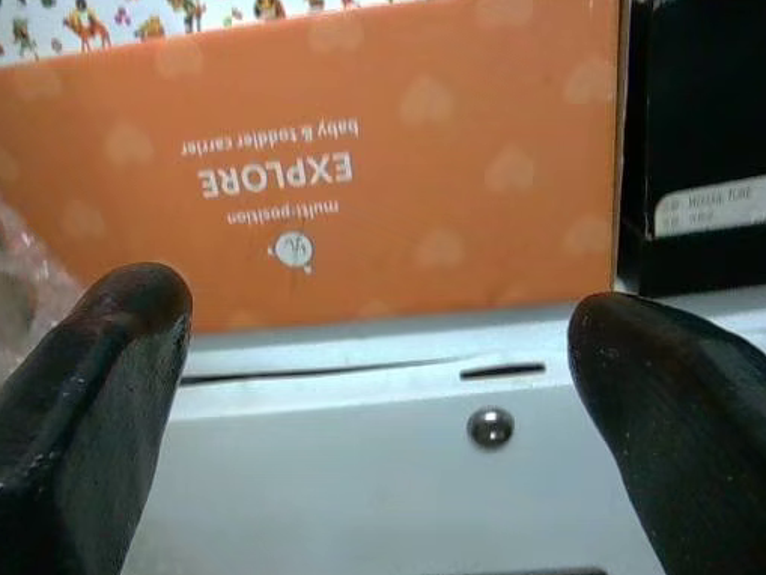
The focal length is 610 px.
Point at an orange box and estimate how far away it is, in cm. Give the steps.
Pixel: (405, 158)
Edges: (30, 224), (615, 129)
Apparent size = sqrt((615 - 30)**2 + (224 - 129)**2) = 593 px
Actual size ~ 24.7 cm
Depth = focal length * actual size / apparent size = 610 * 24.7 / 593 = 25.4 cm
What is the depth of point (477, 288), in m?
0.273
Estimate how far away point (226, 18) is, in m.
0.253
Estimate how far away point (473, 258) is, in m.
0.265
